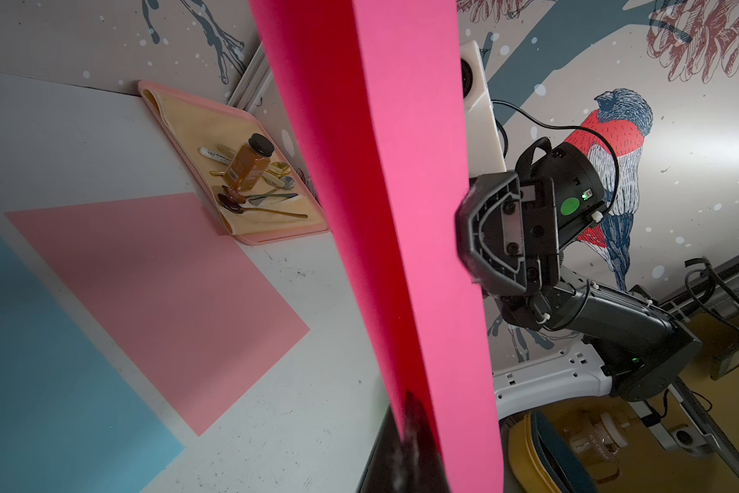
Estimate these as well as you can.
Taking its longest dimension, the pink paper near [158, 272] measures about 29.5 cm.
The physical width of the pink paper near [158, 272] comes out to 21.0 cm.
